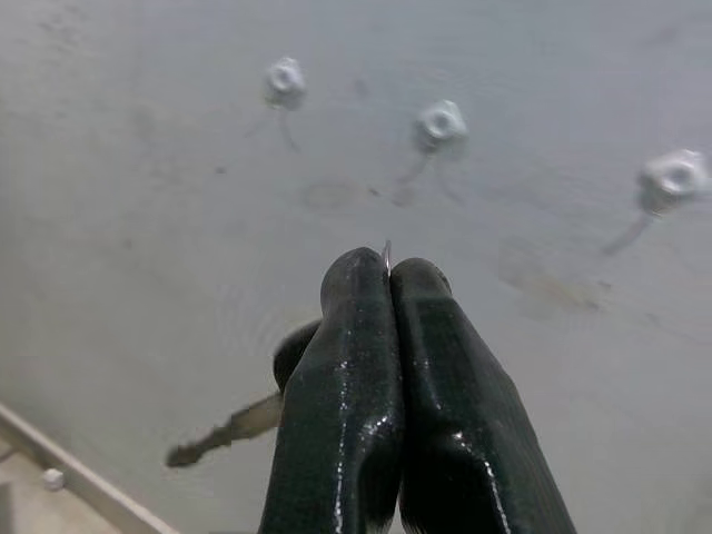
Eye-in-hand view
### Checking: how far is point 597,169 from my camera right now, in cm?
45.6 cm.

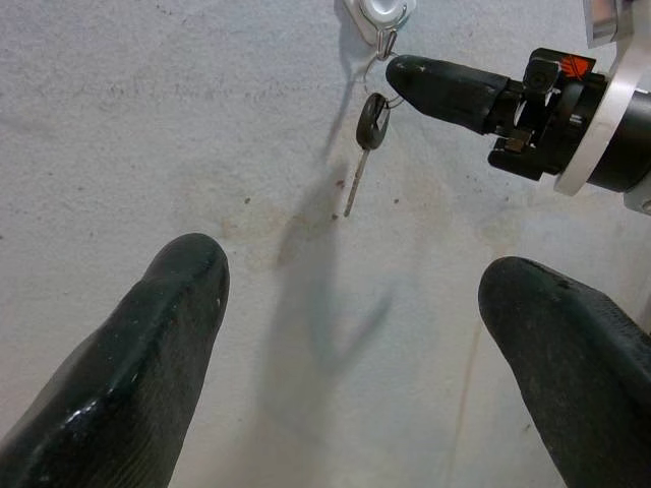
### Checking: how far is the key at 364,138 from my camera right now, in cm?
28.2 cm.

